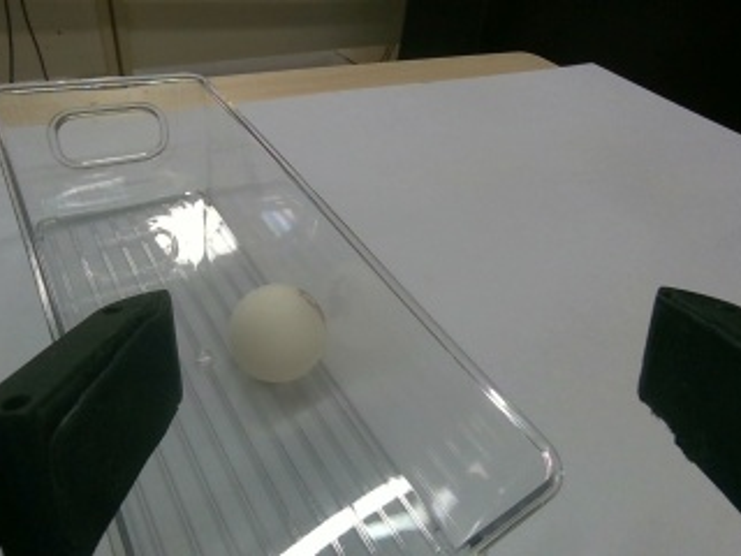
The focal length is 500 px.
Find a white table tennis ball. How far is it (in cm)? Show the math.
Position in the image: (279, 318)
Edge pixels: (230, 333), (325, 333)
Span in the image = 325 - 230 = 95 px
Physical span ≈ 3.8 cm
Depth = focal length × physical span / span in the image = 500 × 3.8 / 95 = 20.0 cm
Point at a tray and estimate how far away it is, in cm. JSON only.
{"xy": [373, 457], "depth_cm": 20.2}
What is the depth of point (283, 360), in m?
0.198
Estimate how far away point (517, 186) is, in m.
0.381
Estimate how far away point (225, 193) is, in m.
0.312
